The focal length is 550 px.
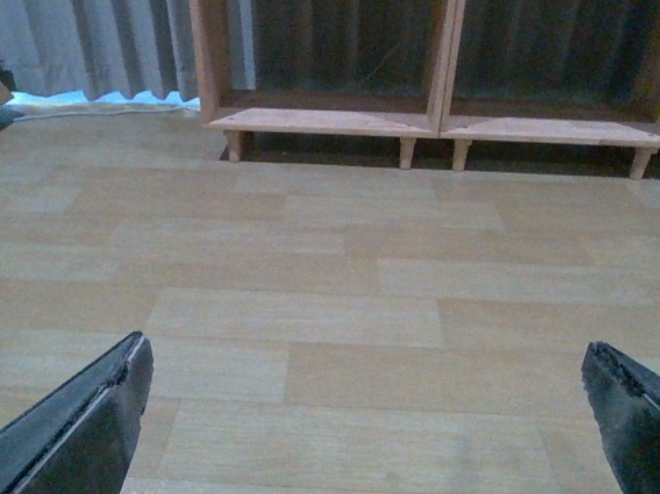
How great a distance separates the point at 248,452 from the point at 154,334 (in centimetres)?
27.3

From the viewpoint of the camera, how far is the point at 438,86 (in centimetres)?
135.9

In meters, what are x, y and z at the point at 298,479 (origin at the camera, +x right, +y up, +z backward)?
(-0.038, -0.281, -0.654)

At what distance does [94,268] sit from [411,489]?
2.241 feet

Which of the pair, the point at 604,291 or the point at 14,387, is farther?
the point at 604,291

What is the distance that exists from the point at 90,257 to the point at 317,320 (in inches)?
18.39

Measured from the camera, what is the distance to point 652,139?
1.412m

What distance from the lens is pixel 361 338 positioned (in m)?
0.867

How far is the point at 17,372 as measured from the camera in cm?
77.5

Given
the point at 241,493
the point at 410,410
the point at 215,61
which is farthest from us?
the point at 215,61

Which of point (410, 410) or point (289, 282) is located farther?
point (289, 282)

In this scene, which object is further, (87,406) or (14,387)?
(14,387)

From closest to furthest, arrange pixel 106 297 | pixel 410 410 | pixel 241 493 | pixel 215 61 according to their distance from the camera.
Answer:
pixel 241 493 → pixel 410 410 → pixel 106 297 → pixel 215 61

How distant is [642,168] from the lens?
1.435 metres

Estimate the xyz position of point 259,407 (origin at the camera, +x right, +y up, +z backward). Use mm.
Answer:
(-97, -220, -742)

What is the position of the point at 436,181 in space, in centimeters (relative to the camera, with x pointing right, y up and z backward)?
(26.6, 16.5, -137.2)

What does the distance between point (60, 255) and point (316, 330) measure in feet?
1.740

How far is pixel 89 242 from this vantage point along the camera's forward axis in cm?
106.8

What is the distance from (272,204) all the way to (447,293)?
1.543 feet

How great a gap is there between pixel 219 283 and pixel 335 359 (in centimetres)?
27.3

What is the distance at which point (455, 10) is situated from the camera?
1228mm

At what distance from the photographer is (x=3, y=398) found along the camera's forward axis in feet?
2.415

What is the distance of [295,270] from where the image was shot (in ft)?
3.327
